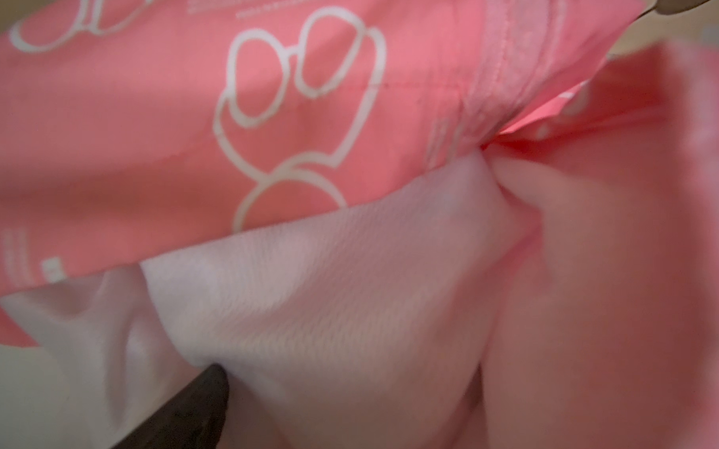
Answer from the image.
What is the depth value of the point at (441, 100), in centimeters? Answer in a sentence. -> The depth of the point at (441, 100) is 6.7 centimeters.
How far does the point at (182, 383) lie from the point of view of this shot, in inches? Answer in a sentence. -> The point at (182, 383) appears at a camera distance of 3.7 inches.
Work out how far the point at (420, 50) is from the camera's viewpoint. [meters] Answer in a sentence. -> The point at (420, 50) sits 0.065 meters from the camera.
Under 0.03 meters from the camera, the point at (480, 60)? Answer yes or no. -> No
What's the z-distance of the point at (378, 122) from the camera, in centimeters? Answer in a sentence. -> The estimated depth of the point at (378, 122) from the camera is 6.9 centimeters.
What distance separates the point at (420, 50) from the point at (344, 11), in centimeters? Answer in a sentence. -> The point at (420, 50) and the point at (344, 11) sit about 2.1 centimeters from each other.
